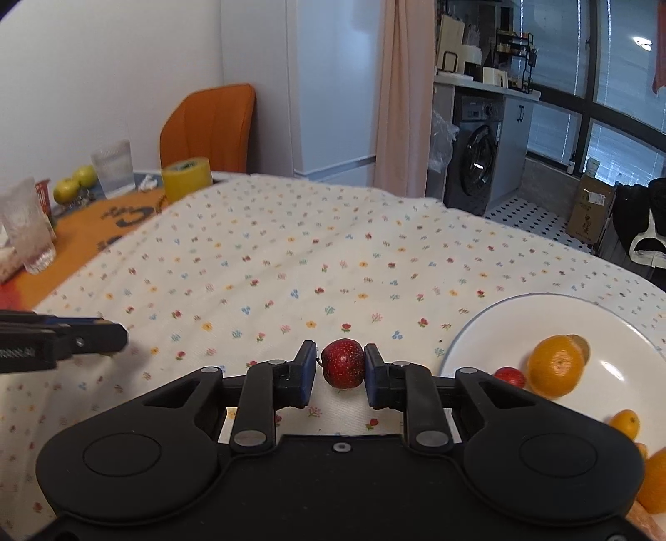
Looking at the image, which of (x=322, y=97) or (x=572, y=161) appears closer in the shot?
(x=322, y=97)

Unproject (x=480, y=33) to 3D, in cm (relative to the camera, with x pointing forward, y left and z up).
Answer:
(180.3, -114.4, 201.4)

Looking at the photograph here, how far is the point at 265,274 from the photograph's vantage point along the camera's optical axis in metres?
0.27

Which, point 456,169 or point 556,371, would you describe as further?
point 456,169

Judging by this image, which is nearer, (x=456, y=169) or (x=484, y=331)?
(x=484, y=331)

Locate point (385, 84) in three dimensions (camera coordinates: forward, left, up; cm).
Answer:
(93.3, -14.9, 66.7)

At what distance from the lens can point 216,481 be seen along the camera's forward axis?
4.3 centimetres

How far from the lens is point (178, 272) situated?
0.28 metres

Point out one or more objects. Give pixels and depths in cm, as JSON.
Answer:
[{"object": "red fruit", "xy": [344, 363], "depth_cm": 13.9}, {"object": "plate", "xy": [541, 308], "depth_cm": 18.9}]

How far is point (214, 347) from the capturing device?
0.21m

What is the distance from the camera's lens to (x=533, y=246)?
32.2 centimetres

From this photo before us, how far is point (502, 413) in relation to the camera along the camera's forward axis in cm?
6.1

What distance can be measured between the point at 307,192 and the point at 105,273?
29.1 centimetres

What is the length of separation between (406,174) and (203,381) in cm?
118.3

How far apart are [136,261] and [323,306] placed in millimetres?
202

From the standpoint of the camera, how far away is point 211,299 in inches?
9.78

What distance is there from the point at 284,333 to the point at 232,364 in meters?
0.04

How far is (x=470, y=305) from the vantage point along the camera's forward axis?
24.3cm
